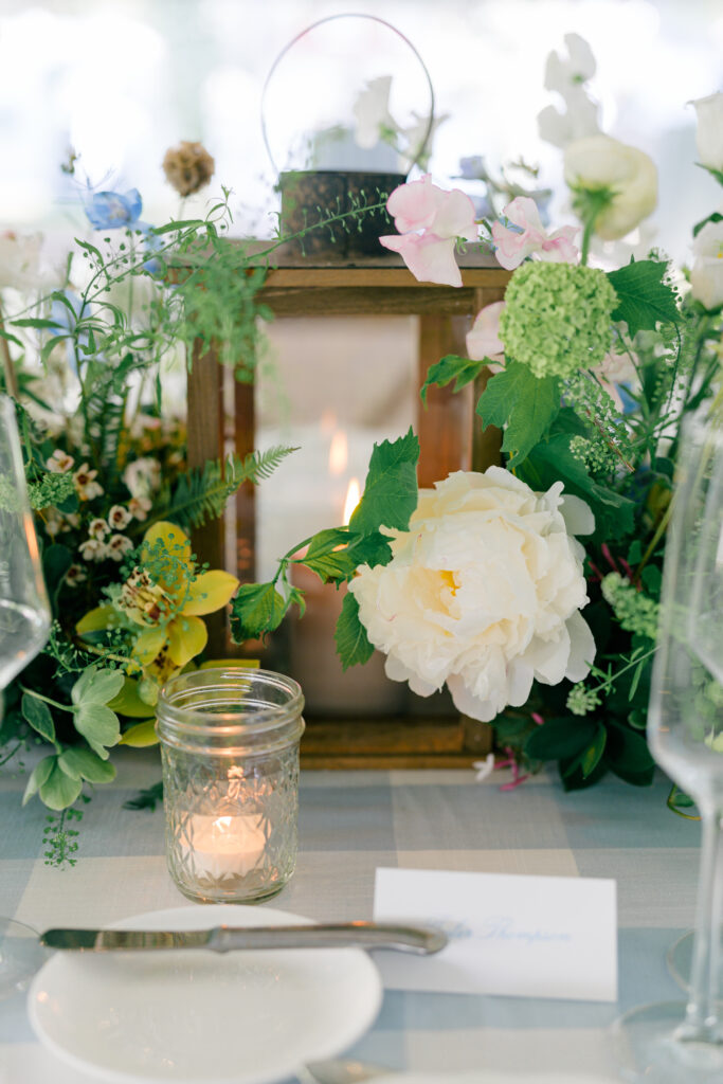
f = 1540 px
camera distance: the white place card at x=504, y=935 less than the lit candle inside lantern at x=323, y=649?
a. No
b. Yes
b
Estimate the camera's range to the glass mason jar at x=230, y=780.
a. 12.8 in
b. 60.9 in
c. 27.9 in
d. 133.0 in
c
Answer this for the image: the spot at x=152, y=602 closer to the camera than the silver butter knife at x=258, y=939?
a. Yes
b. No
b
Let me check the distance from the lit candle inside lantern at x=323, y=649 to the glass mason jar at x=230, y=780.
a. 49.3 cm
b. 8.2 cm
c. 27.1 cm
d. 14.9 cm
d
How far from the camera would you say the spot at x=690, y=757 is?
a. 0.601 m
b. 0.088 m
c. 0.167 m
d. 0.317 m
a
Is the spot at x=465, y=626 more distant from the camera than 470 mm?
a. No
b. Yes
b
